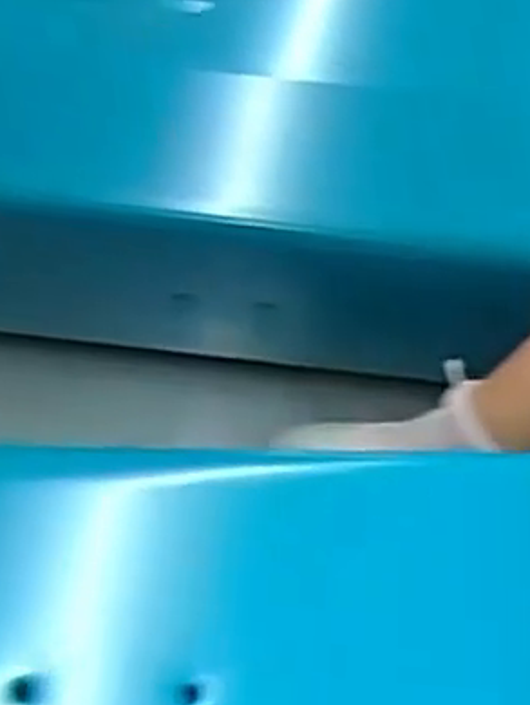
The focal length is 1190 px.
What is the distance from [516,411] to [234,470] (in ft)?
0.447

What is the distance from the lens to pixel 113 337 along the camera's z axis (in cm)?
52.9

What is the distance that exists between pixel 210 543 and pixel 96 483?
0.098 ft

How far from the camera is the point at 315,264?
45.9cm

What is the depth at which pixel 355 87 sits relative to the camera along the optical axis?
46.9 cm

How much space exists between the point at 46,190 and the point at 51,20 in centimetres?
7.9

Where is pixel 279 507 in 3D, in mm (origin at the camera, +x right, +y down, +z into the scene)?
(4, 35, 281)

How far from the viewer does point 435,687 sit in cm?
26.7

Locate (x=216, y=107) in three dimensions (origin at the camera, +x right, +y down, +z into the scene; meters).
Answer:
(-0.019, -0.096, 0.462)

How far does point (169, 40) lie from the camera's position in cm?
47.7

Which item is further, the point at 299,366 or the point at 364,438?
the point at 299,366

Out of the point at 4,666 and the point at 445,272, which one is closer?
the point at 4,666

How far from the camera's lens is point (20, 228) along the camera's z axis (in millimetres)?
466

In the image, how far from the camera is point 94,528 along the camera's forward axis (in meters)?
0.279

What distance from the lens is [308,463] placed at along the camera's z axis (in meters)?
0.286

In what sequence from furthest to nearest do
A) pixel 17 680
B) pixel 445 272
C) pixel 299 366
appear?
pixel 299 366 > pixel 445 272 > pixel 17 680

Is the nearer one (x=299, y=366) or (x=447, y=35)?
(x=447, y=35)

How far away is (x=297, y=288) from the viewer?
1.555 feet

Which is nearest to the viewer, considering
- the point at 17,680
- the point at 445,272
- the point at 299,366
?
the point at 17,680

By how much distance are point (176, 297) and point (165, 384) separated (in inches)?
2.60

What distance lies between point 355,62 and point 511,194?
8.7cm

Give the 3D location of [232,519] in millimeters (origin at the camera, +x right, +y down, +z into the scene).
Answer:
(-7, 37, 279)

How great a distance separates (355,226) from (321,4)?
109 millimetres
